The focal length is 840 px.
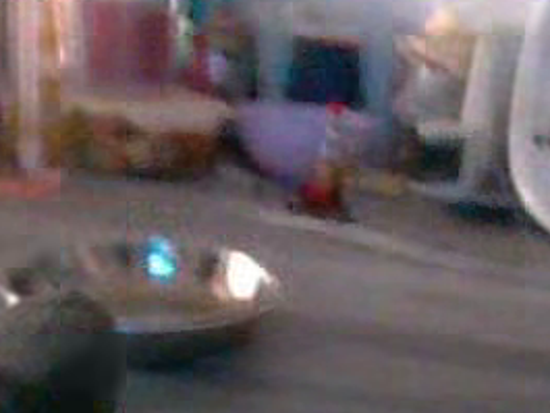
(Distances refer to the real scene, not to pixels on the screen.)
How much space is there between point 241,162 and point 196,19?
21.3 centimetres

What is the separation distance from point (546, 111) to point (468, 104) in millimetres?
197

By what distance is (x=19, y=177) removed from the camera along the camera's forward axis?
0.693m

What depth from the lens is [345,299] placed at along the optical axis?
1.617 ft

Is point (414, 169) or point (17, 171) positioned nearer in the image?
point (17, 171)

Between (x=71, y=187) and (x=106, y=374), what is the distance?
0.648 m

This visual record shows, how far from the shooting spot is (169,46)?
859 millimetres

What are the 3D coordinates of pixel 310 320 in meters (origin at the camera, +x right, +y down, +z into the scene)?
(0.020, 0.063, 0.453)

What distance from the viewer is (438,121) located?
2.755ft

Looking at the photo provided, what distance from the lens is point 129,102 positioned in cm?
76.1

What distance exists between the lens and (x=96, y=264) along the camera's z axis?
1.518 ft

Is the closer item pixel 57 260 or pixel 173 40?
pixel 57 260

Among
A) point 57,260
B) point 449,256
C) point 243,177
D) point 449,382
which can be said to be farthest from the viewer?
point 243,177

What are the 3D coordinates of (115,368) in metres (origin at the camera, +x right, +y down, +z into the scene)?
(-0.018, 0.019, 0.097)

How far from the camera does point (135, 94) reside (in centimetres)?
80.6

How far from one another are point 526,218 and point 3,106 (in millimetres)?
442

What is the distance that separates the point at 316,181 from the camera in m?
0.751

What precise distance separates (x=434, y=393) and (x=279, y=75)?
0.654m

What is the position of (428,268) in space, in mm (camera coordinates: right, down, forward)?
(107, 44, 577)

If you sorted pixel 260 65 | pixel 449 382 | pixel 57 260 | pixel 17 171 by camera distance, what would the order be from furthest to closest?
pixel 260 65 > pixel 17 171 > pixel 57 260 > pixel 449 382

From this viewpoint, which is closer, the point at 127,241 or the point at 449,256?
the point at 127,241

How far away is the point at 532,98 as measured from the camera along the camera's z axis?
0.668 meters

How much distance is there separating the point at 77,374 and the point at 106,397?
12 mm
